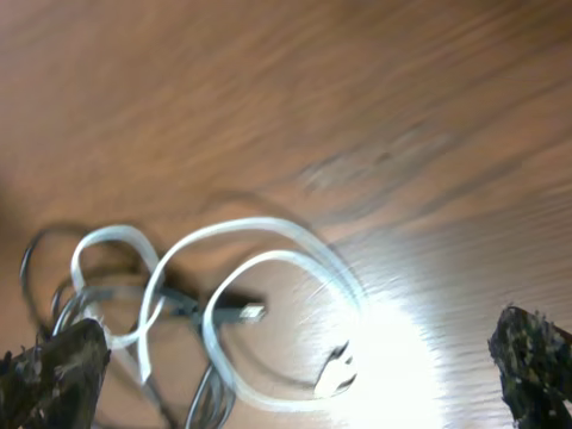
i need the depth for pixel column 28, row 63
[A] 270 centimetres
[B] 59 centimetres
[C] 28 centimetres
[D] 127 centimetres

C

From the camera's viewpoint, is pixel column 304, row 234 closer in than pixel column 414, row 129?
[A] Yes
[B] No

B

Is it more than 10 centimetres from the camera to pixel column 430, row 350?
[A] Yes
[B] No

A

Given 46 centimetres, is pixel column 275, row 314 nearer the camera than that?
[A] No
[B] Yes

B

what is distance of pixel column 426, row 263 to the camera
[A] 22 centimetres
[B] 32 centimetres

A

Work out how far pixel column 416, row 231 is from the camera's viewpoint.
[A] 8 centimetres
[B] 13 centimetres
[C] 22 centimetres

C

